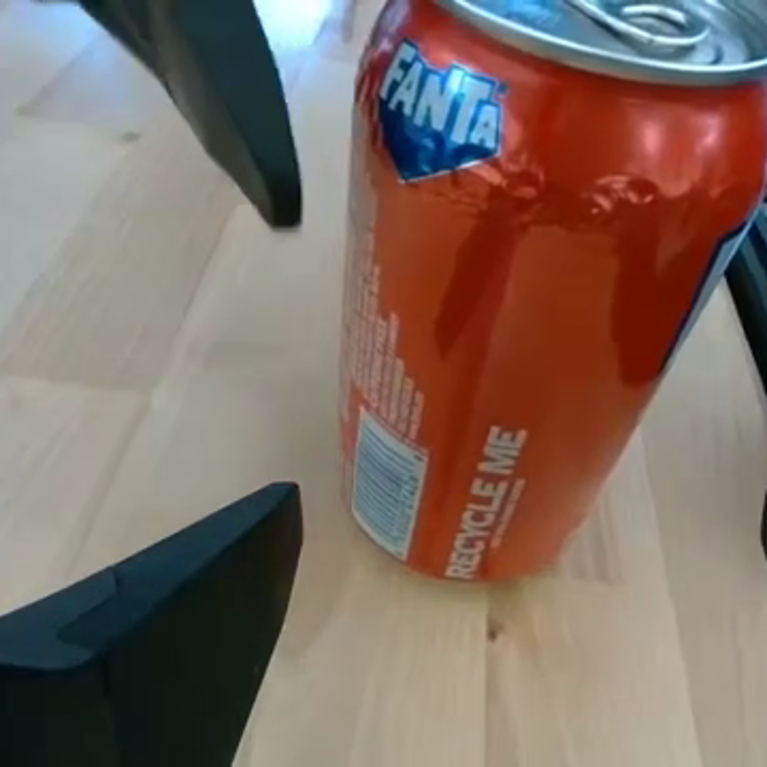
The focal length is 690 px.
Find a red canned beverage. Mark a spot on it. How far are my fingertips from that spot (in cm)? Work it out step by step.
Where the fingertips would meet: pixel (525, 511), depth ≈ 11.0 cm
Red canned beverage: pixel (567, 120), depth ≈ 8.4 cm
Ahead = object depth - fingertip depth = 8.4 - 11.0 = -2.6 cm
Right of the fingertips ≈ 0.3 cm
Down from the fingertips ≈ -5.2 cm
Straight-line distance = sqrt(ahead^2 + right^2 + down^2) = sqrt((-2.6)^2 + 0.3^2 + (-5.2)^2) = 5.8 cm
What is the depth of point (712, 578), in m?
0.178
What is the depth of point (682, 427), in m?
0.212
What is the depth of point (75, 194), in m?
0.239
